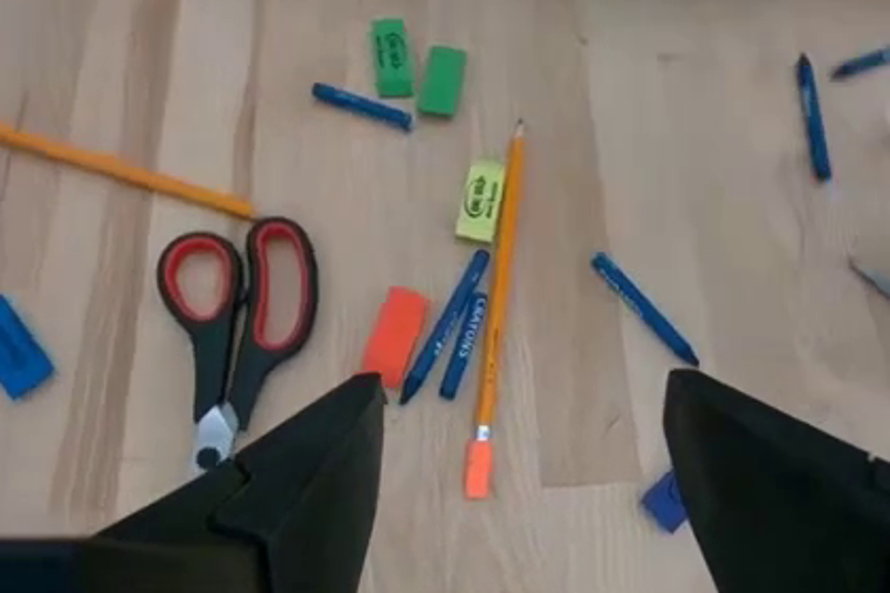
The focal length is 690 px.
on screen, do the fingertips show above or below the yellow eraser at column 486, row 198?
below
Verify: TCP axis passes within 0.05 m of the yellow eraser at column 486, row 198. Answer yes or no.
yes
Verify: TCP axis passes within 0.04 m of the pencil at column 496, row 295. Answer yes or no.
no
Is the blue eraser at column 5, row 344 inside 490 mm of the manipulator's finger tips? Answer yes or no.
yes
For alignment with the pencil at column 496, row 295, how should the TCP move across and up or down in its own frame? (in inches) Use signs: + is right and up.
[0.3, -2.8]
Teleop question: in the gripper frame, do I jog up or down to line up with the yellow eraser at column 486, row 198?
down
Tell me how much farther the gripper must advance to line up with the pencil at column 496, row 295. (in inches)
8.7
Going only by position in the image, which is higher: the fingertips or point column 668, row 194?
point column 668, row 194
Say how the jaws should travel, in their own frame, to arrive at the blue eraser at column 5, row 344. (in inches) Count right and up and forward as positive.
[-8.4, -3.1, 7.0]
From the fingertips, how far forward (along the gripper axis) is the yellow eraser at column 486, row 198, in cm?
25.7
